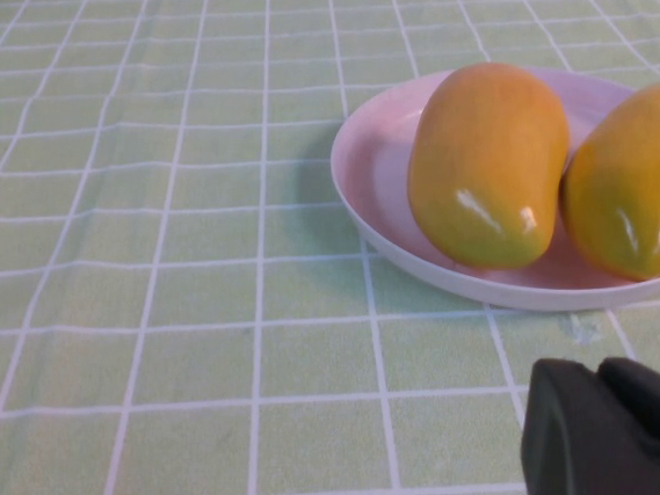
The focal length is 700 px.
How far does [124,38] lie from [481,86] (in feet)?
0.99

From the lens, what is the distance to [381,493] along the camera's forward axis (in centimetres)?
23.0

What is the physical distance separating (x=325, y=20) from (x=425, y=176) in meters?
0.27

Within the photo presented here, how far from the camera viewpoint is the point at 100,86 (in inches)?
17.81

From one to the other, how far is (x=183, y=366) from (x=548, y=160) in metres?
0.17

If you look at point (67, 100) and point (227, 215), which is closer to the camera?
point (227, 215)

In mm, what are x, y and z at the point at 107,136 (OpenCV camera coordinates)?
(-129, -64, 406)

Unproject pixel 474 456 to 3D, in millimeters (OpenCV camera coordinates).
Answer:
(49, 71, 240)

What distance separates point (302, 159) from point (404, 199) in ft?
0.22

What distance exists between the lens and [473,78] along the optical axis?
31.7 centimetres

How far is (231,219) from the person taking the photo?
0.34m

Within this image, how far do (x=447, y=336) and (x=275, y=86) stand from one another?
229 mm

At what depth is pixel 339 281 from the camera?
30.7 centimetres

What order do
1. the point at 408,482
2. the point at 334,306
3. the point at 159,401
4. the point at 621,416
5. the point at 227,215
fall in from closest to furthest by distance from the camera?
1. the point at 621,416
2. the point at 408,482
3. the point at 159,401
4. the point at 334,306
5. the point at 227,215

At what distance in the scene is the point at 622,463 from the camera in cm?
7.9

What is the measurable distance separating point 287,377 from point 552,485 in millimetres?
178

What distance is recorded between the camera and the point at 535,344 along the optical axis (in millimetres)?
276

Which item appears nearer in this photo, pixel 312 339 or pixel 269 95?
pixel 312 339

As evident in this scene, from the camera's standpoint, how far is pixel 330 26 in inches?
20.02

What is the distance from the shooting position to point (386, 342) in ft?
0.92

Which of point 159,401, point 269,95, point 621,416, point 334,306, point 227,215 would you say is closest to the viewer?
point 621,416

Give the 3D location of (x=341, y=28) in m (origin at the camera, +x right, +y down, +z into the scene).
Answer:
(0.008, -0.156, 0.504)

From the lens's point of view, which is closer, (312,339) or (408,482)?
(408,482)
